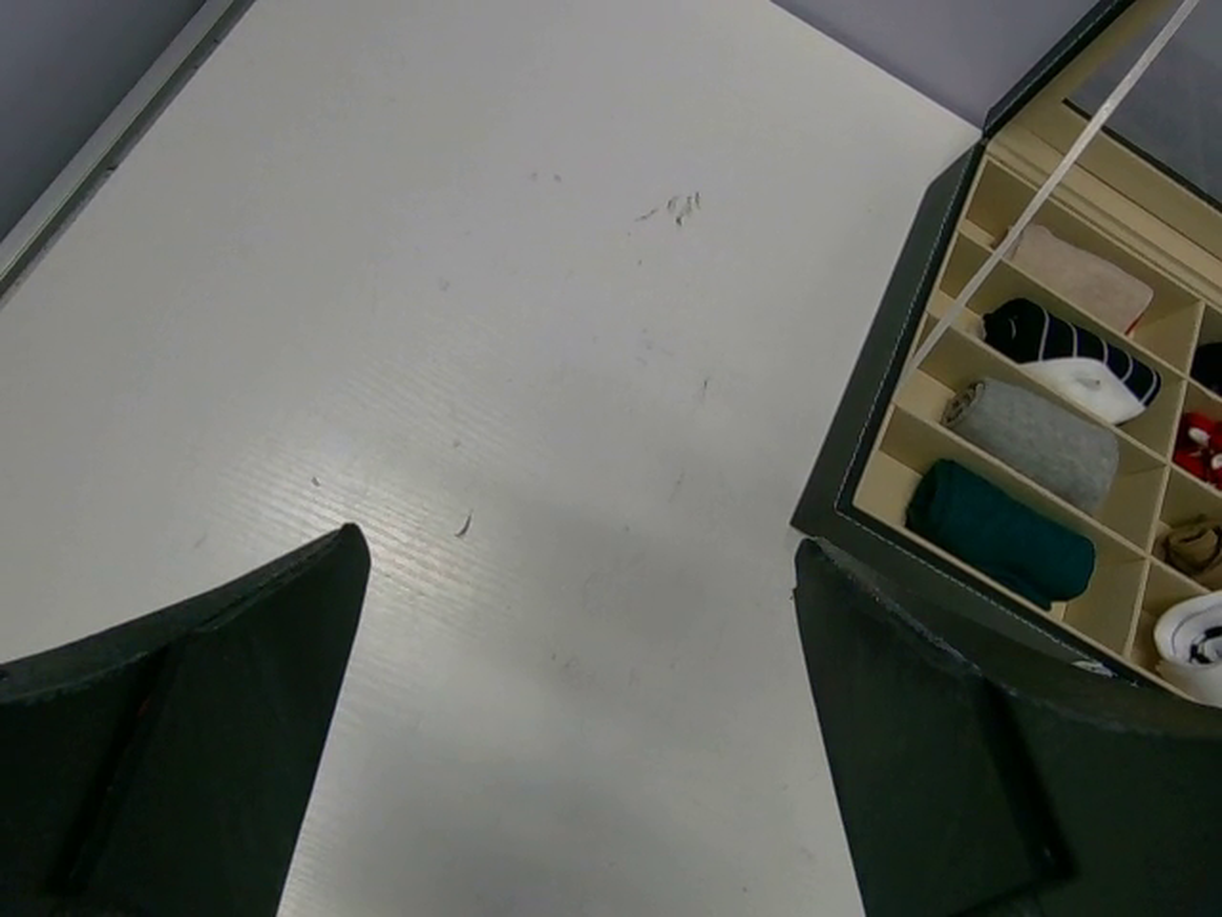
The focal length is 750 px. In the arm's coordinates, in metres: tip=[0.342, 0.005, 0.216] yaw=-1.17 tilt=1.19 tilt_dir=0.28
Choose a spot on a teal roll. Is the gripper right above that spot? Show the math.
Teal roll: at (1033, 554)
Spot straight below the gripper: (472, 627)
Error right in the image ≈ 0.269 m
Error up in the image ≈ 0.039 m
Image right, in the arm's axes = (cos(yaw), sin(yaw)) = (cos(-1.17), sin(-1.17)) = (0.390, -0.921)
Image up, in the arm's axes = (-sin(yaw), cos(yaw)) = (0.921, 0.390)
Move = error right × image right + error up × image up = 0.269 × (0.390, -0.921) + 0.039 × (0.921, 0.390) = (0.141, -0.233) m
Target = tip + move = (0.342, 0.005) + (0.141, -0.233) = (0.483, -0.228) m
Distance to move = √(0.141² + (-0.233)²) = 0.272 m
Lined up (within 0.02 m)? 0.272 ≥ 0.02, so no
